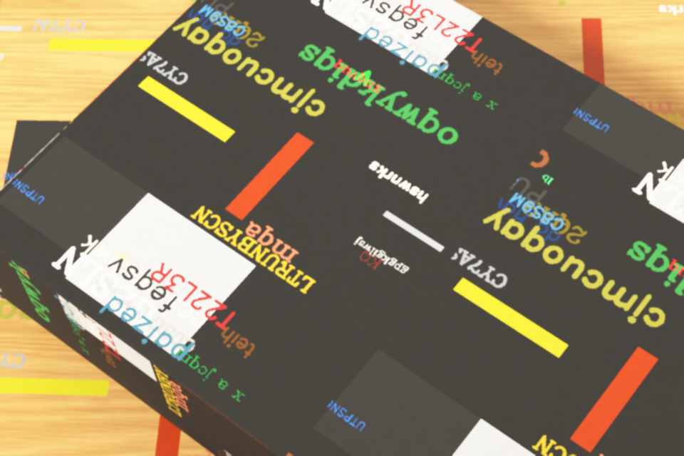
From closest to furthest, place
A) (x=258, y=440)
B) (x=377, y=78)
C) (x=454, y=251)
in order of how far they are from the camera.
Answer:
(x=258, y=440) < (x=454, y=251) < (x=377, y=78)

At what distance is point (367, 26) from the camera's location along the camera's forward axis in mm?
574

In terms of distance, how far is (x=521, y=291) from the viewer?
1.673ft

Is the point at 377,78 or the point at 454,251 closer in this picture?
the point at 454,251

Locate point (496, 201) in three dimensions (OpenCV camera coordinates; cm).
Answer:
(5.7, -1.0, 52.9)

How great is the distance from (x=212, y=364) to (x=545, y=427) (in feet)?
0.38

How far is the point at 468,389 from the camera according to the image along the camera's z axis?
19.35 inches

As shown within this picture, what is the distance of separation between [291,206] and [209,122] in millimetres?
50

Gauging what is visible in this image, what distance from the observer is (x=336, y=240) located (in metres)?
0.52

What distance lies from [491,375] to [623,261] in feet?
0.22

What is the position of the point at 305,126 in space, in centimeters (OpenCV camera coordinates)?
(-1.4, -3.9, 55.0)

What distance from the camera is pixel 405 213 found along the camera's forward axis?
0.53 meters

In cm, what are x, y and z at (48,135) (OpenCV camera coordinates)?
(-12.7, -4.0, 62.4)

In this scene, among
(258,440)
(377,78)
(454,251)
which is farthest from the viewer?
(377,78)

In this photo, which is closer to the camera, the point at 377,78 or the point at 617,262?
the point at 617,262

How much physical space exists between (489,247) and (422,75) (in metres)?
0.08

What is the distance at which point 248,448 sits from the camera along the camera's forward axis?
1.648 feet

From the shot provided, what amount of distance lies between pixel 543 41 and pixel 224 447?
23.9 centimetres

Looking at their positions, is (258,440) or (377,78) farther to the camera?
(377,78)

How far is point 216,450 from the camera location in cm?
53.6

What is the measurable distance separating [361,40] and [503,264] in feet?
0.38

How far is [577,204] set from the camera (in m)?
0.53

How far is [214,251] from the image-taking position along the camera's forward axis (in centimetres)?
52.4
